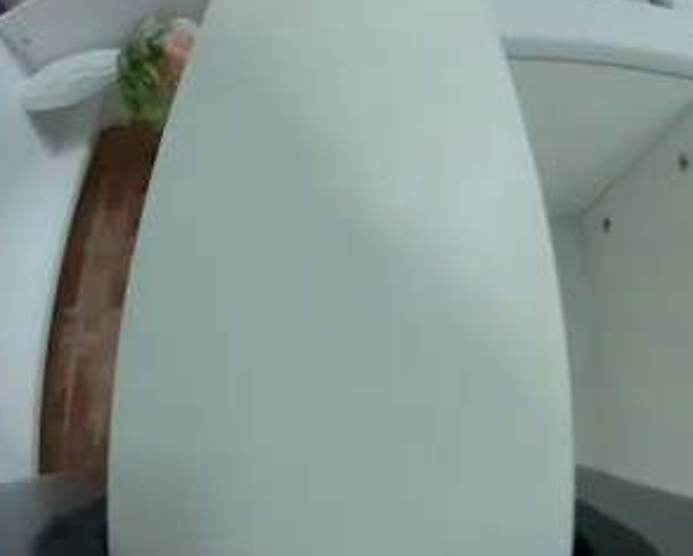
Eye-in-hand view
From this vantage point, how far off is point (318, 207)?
6.4 centimetres
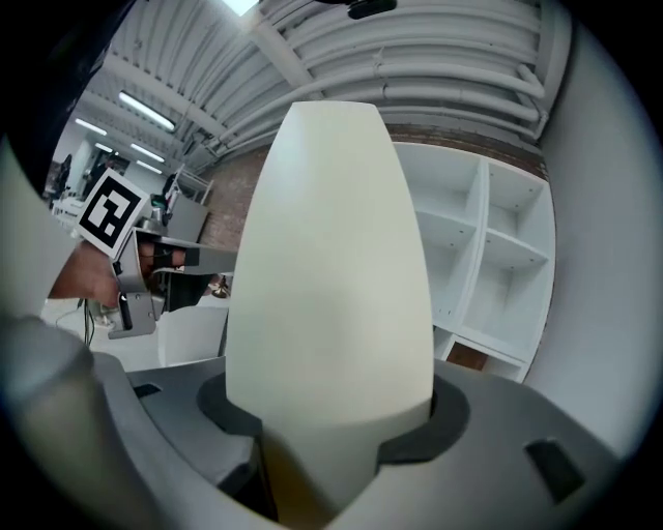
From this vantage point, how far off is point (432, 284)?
59.5 centimetres
